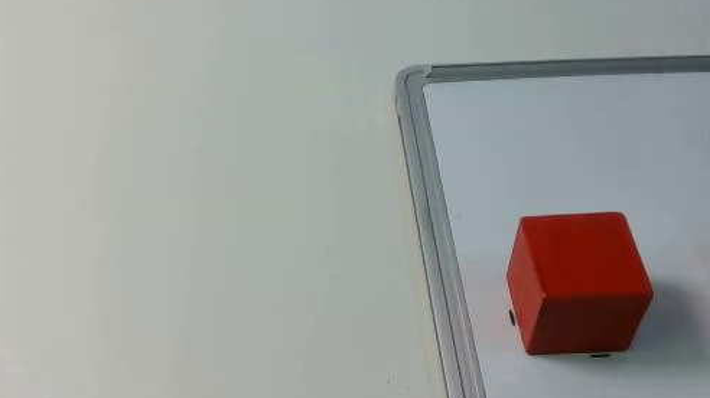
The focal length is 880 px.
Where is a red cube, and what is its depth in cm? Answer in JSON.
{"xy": [580, 287], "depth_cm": 40.6}
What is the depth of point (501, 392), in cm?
43.4
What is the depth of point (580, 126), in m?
0.558
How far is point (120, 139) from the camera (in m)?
0.573
